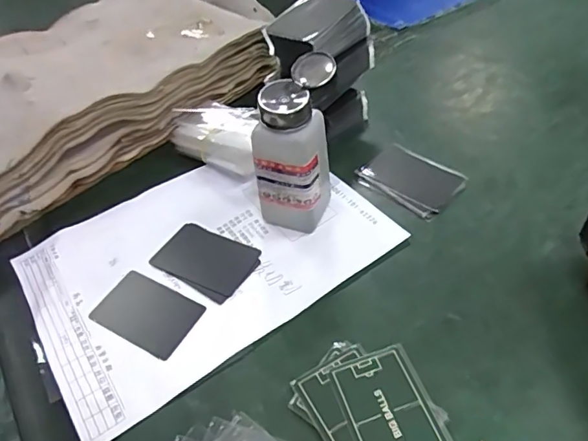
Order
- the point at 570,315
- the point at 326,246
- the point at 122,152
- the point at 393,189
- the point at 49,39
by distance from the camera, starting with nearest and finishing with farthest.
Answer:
the point at 570,315
the point at 326,246
the point at 393,189
the point at 122,152
the point at 49,39

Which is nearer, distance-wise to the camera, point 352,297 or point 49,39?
point 352,297

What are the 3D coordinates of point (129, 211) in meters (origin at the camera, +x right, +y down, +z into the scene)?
(-0.163, -0.009, 0.482)

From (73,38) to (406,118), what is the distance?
1.382 feet

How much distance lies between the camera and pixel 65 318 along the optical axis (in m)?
0.402

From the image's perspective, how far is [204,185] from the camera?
504 mm

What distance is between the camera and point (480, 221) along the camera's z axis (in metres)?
0.428

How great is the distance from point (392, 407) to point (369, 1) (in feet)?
1.977

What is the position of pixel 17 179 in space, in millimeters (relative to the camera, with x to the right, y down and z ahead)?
(-262, -39, 461)

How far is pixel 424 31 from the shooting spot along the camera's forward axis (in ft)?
2.235

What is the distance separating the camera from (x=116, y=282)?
42.6 cm

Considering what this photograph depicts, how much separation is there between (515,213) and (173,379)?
0.322 metres

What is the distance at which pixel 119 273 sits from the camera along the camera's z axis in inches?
16.94

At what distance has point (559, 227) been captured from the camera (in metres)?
0.420

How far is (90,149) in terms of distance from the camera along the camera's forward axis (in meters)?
0.499

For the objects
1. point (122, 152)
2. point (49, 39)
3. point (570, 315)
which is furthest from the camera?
point (49, 39)

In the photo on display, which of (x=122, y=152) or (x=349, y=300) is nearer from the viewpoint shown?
(x=349, y=300)

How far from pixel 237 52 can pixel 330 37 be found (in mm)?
152

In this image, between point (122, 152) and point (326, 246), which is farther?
point (122, 152)

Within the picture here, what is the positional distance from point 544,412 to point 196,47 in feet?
1.610

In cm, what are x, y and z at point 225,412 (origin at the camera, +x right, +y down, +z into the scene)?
(-4.7, 13.2, 33.5)

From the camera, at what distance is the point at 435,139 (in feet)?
1.701

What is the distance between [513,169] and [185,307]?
13.29 inches
